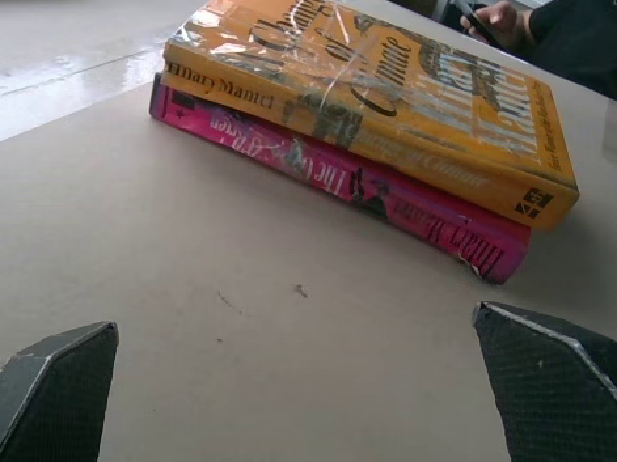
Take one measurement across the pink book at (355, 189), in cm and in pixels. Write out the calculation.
Real size: about 21.2 cm
Opposite edges: (150, 103), (522, 260)
Apparent size = sqrt((522 - 150)^2 + (260 - 103)^2) = 404 px
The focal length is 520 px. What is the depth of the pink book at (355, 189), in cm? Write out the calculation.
Distance from the camera = focal length * real size / apparent size = 520 * 21.2 / 404 = 27.3 cm
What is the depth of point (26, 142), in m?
0.241
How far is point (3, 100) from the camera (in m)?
0.261
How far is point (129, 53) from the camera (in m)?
0.339
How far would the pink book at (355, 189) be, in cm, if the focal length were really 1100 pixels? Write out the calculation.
Distance from the camera = focal length * real size / apparent size = 1100 * 21.2 / 404 = 57.7 cm
